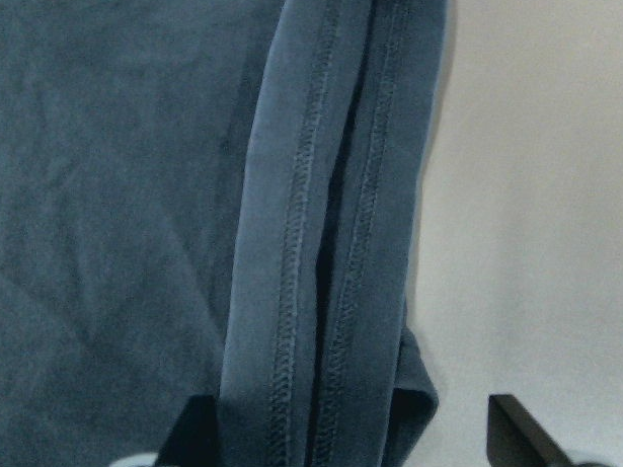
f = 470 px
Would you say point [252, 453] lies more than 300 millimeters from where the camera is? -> nope
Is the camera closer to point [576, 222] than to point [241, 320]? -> nope
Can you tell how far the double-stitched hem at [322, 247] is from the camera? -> about 166 millimeters
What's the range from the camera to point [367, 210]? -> about 171 millimeters
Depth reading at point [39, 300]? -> about 181 millimeters
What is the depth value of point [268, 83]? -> about 179 millimeters
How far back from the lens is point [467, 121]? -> about 198 millimeters
